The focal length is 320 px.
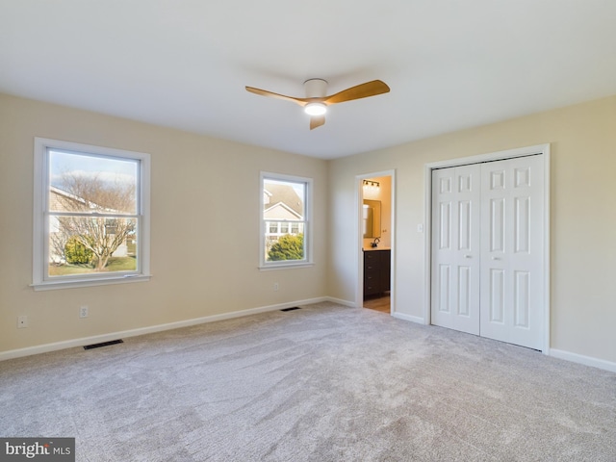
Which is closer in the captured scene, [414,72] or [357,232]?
[414,72]

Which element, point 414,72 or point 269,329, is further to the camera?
point 269,329

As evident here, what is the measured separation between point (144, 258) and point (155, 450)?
2.51 metres

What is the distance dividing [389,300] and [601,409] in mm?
3739

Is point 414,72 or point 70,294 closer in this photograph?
point 414,72

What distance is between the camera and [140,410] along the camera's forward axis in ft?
7.49

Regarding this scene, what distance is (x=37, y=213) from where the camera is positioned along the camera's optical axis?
3.26 meters

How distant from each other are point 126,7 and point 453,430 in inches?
129

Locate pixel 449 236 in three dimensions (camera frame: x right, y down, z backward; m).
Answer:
(1.86, 0.07, -4.27)

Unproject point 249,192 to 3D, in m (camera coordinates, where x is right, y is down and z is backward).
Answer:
(-0.88, -0.57, -4.88)

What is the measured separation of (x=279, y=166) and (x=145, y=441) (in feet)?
13.2

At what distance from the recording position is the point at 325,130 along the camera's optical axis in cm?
410

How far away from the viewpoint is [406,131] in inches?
162

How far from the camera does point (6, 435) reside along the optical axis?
1.98 meters

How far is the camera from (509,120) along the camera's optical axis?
144 inches

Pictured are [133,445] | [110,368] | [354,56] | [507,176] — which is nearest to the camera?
[133,445]

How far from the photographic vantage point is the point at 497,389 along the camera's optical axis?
2.63 m

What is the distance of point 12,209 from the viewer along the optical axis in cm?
315

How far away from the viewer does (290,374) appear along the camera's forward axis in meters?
2.85

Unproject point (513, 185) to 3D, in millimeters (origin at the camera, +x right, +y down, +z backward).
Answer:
(2339, -520, -3678)

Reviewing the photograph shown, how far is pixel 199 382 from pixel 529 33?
11.5ft

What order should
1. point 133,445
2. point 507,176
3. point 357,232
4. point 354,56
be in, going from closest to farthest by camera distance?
point 133,445
point 354,56
point 507,176
point 357,232

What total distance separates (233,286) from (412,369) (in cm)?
272
